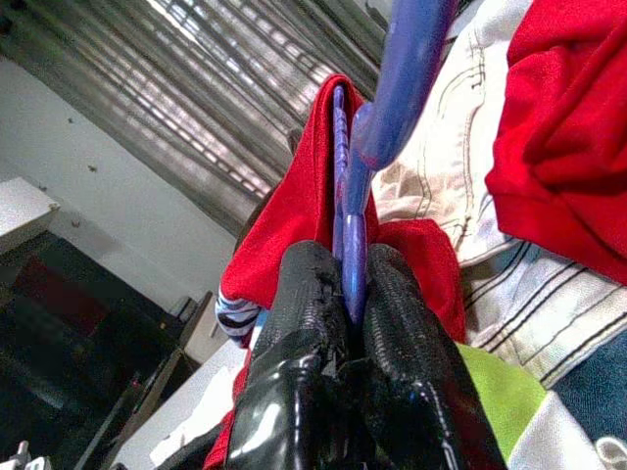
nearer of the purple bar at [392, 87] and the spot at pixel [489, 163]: purple bar at [392, 87]
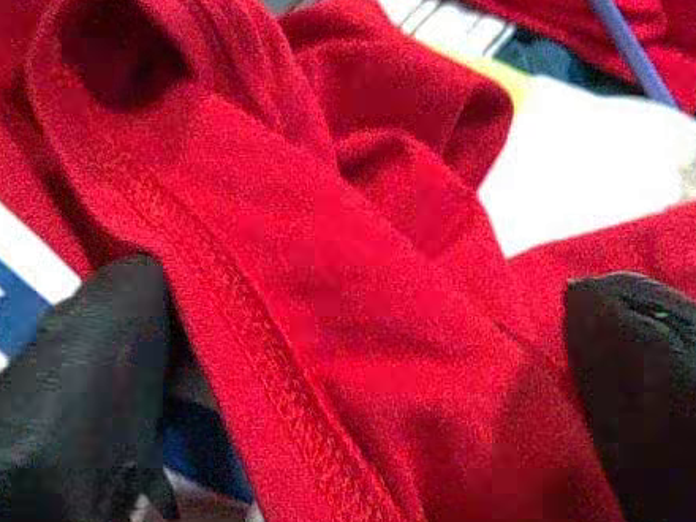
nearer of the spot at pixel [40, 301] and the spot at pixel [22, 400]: spot at pixel [22, 400]
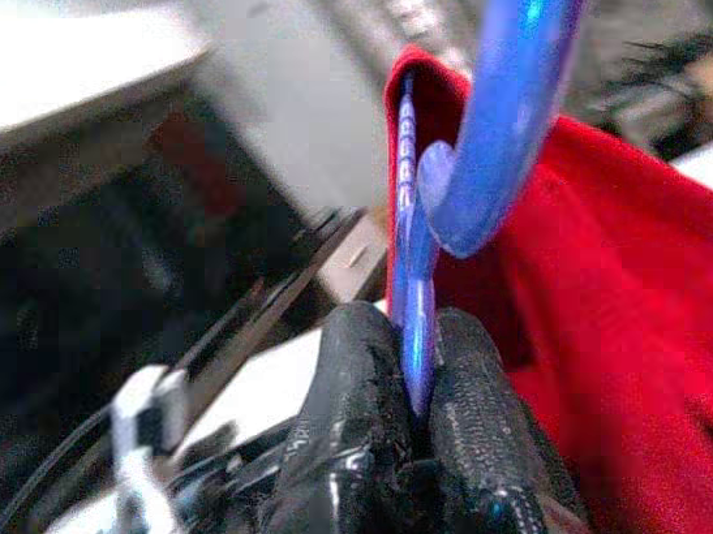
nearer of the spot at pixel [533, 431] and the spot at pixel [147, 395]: spot at pixel [533, 431]
